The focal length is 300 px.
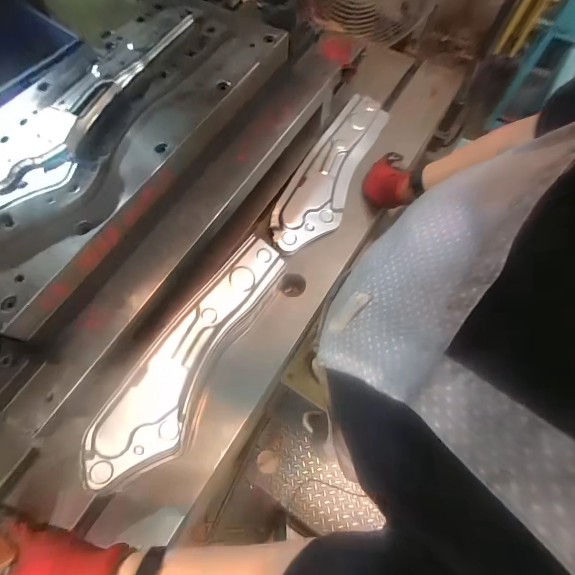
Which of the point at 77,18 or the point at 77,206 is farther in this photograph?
the point at 77,18

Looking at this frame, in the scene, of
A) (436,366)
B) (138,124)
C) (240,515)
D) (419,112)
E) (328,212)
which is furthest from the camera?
(240,515)

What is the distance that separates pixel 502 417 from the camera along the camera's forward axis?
15.0 centimetres

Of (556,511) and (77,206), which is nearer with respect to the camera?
(556,511)

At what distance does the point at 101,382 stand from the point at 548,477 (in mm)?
469

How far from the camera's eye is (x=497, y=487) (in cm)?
13.3

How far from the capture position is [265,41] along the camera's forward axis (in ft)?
1.723

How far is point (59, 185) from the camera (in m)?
0.397

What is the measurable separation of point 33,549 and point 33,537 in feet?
0.037

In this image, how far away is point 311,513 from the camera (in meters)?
1.080

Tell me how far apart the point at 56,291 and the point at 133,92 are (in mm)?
319

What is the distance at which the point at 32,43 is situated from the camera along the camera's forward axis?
3.674ft

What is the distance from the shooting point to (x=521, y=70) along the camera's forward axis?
1.785 m

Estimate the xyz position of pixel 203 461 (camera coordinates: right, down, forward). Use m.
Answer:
(-0.238, 0.495, 0.821)

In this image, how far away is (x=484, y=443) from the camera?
14.8 cm

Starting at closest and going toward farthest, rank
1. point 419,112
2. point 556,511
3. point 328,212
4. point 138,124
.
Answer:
point 556,511, point 138,124, point 328,212, point 419,112

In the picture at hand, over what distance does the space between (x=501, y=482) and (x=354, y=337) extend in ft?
0.444

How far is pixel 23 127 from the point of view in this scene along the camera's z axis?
446 millimetres

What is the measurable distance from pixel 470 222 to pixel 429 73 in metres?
0.803

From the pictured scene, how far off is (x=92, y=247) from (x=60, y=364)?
0.167m

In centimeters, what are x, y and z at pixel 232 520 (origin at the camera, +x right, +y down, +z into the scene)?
(-23.7, 99.9, 122.9)

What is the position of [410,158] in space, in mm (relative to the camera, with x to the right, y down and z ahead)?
(355, -369, 929)

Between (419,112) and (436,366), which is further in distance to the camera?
(419,112)
